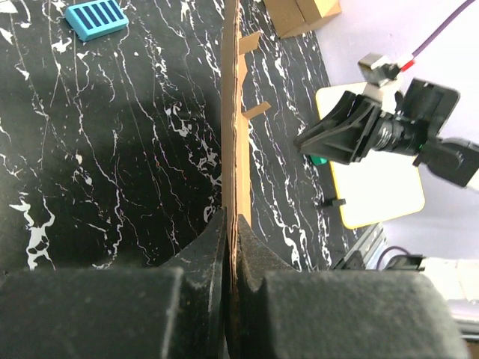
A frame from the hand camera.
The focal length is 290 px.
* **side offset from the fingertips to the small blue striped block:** 14.1 centimeters to the left
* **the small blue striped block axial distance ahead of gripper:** 23.0 centimeters
